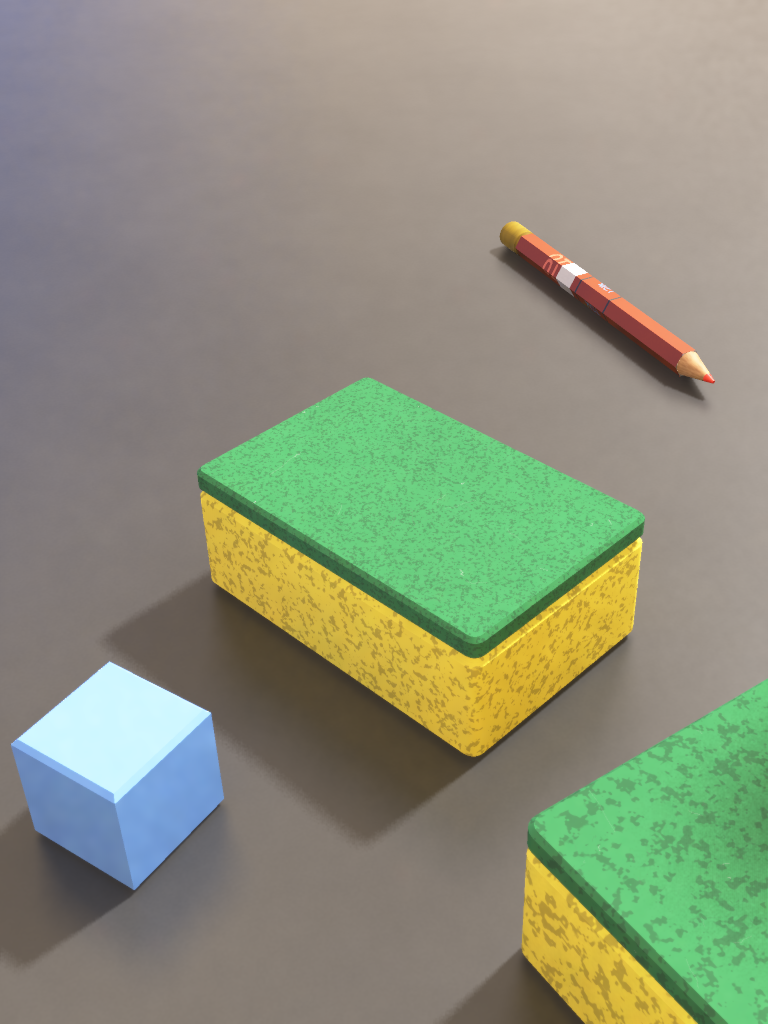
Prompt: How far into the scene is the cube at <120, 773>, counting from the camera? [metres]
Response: 0.257 meters or so.

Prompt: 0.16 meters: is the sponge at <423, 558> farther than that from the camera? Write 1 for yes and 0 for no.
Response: 1

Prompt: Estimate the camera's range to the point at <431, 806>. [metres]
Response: About 0.285 meters from the camera.

